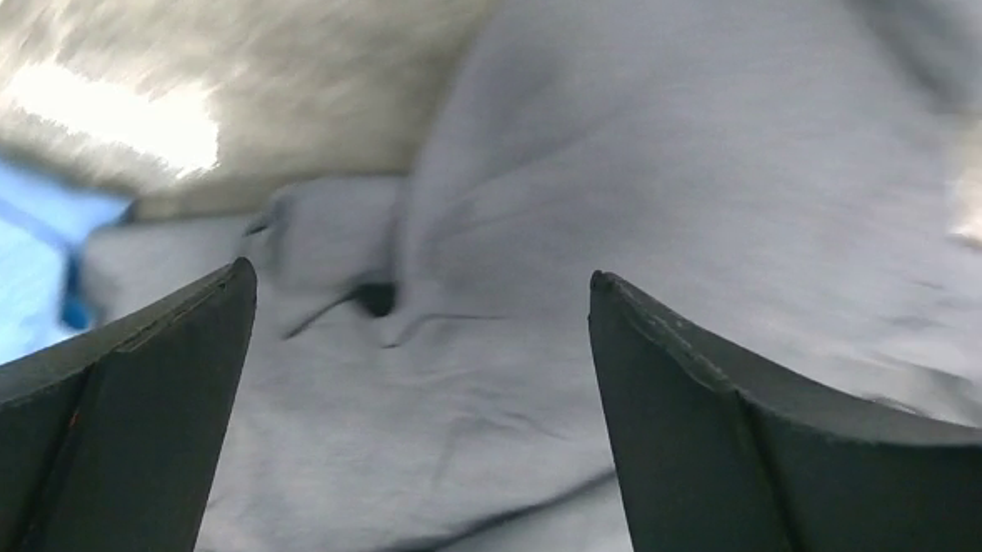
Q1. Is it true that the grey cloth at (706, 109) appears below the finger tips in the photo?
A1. No

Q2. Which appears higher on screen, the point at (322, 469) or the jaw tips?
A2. The jaw tips

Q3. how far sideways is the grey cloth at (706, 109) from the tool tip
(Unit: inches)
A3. 3.6 in to the right

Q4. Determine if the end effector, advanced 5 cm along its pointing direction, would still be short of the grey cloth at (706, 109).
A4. Yes

